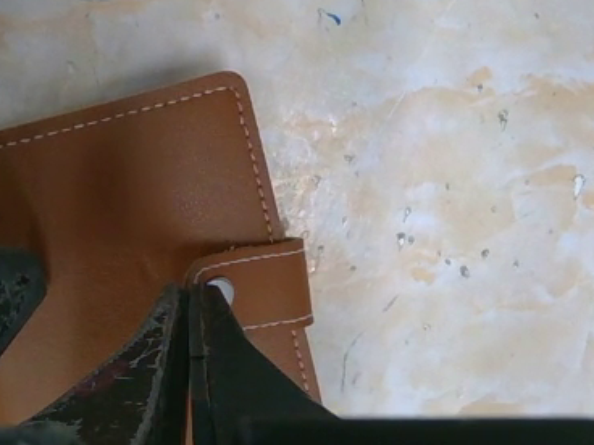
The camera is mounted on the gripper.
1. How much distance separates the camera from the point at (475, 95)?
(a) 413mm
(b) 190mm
(b) 190mm
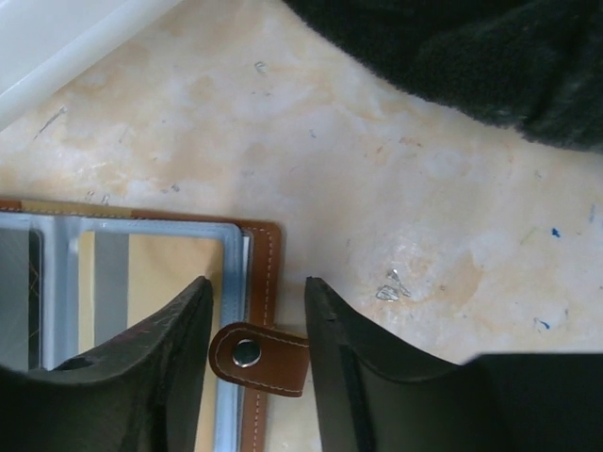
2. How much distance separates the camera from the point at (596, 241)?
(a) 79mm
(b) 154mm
(b) 154mm
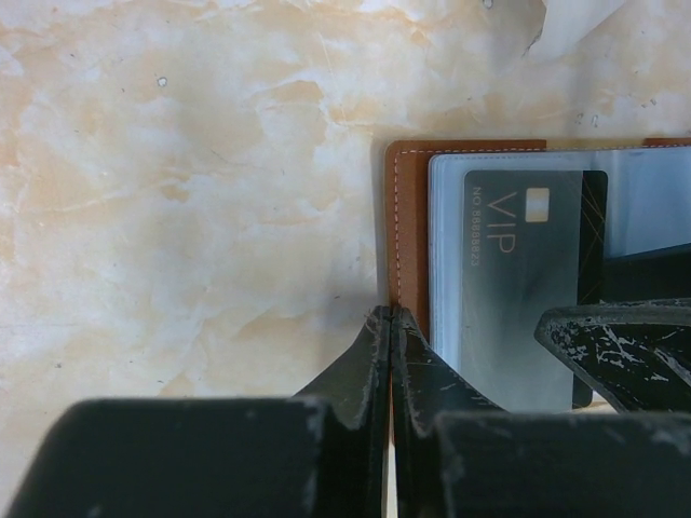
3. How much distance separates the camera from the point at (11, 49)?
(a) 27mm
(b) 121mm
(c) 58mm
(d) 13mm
(b) 121mm
